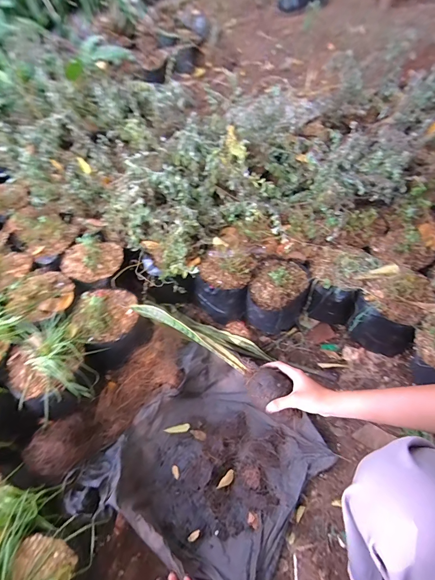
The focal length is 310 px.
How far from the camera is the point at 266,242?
818mm

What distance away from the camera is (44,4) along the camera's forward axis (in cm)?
141.5

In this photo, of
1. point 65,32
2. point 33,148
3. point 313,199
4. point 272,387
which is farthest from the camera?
point 65,32

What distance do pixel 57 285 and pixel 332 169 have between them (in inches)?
28.16

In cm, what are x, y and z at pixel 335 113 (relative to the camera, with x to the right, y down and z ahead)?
(36.8, -55.2, 97.4)

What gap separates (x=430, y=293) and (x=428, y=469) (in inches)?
18.90

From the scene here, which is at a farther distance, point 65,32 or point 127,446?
point 65,32

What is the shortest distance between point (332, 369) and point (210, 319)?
0.336 m

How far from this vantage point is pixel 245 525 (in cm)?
60.8

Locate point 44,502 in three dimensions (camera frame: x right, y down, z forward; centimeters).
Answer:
(-30.1, 37.1, 54.1)

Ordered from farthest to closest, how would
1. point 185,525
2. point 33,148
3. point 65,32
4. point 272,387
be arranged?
point 65,32
point 33,148
point 185,525
point 272,387

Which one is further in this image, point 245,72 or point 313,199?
point 245,72

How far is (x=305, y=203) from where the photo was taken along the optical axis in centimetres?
79.8

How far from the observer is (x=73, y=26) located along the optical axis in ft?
4.704

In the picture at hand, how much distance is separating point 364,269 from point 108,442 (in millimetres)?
680

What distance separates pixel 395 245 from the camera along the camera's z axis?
0.742 meters

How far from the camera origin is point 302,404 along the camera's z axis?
1.644 feet

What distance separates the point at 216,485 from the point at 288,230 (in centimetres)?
60.7

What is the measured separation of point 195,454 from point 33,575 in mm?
328

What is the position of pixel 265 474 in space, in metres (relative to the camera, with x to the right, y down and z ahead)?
(0.098, 0.379, 0.640)

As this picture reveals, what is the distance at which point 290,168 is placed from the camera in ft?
2.959

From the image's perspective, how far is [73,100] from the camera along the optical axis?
99.8 centimetres

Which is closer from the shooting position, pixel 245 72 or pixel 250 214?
pixel 250 214
